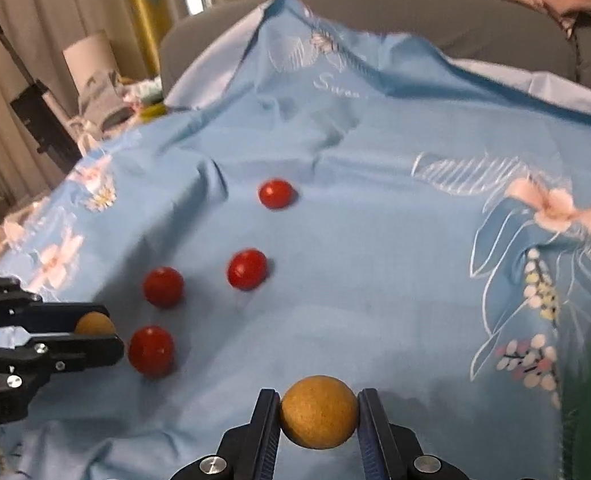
Which has the lower depth value, the surface at 253,116 or the surface at 203,234?
Answer: The surface at 203,234.
How far from the surface at 126,99 is the surface at 253,116, in centimetres?
Answer: 39.5 centimeters.
Estimate the extra distance from the camera to the surface at 391,144 compared with the surface at 371,377. I need it in centimetres.
Answer: 17.4 centimeters.
Looking at this photo, what's the depth of the surface at 271,66, in centimetres?
Answer: 51.1 centimeters.
I'd like to know how much farther the surface at 126,99 is than the surface at 551,94 from where the camera is. I need it in centimetres.
Answer: 29.3 centimeters.
In the actual world, the surface at 203,234 is how far from the surface at 391,144, in centimetres?
Answer: 20.4 centimeters.
how far is it the surface at 371,377 to the surface at 271,66
I need it in centimetres.
Answer: 49.7 centimeters.
